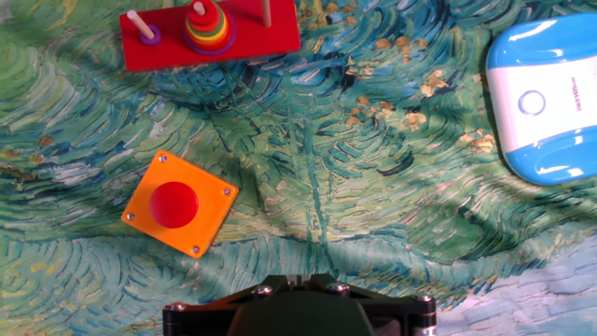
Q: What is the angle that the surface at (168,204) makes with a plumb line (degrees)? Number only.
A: 89
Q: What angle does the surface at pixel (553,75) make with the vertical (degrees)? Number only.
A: 85
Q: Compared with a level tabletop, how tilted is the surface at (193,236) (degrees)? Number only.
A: 13
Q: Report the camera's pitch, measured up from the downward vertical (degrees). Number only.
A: 4
